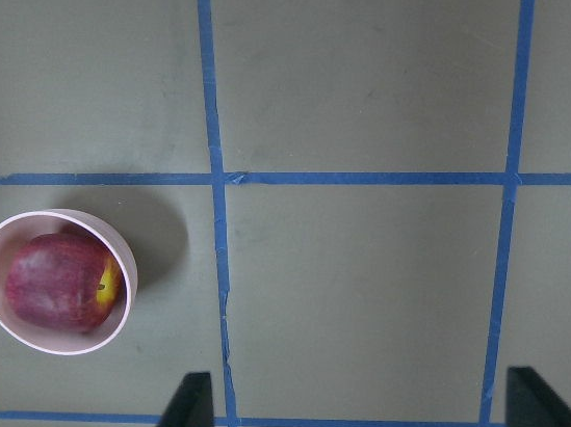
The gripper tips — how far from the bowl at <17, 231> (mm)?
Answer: 337 mm away.
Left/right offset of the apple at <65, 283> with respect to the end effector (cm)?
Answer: Just about 20.2 cm to the left.
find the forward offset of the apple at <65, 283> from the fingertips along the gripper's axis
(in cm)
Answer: 19.1 cm ahead.
